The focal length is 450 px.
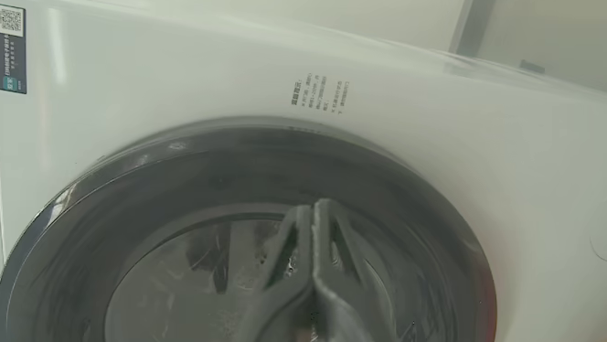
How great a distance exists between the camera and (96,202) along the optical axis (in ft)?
1.192

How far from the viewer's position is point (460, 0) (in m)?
0.939

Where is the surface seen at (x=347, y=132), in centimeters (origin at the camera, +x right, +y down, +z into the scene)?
(3.7, -3.3, 38.2)

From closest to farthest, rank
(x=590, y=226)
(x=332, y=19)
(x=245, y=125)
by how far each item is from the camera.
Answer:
(x=245, y=125)
(x=590, y=226)
(x=332, y=19)

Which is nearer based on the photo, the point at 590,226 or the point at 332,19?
the point at 590,226

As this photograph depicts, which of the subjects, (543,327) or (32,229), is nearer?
(32,229)

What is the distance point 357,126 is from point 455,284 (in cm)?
19.0

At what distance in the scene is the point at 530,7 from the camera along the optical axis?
0.807 m

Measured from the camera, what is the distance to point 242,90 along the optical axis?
35.7cm

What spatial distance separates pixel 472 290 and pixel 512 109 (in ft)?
0.591

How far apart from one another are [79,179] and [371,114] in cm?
24.2

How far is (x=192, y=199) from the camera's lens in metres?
0.369

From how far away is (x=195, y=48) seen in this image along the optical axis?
34.1 cm

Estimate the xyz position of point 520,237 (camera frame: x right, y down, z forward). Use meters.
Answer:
(0.229, 0.070, 0.469)

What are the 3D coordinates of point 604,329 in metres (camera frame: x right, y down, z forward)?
(0.381, 0.201, 0.551)

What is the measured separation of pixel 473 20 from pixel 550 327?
2.174 feet

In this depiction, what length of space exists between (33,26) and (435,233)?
1.163ft

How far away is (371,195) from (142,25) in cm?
21.7

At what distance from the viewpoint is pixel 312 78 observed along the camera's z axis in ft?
1.186

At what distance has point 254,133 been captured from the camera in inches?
13.06

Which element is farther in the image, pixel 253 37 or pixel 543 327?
pixel 543 327

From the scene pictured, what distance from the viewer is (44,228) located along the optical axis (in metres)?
0.365

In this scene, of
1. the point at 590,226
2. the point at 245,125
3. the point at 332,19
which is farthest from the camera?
the point at 332,19
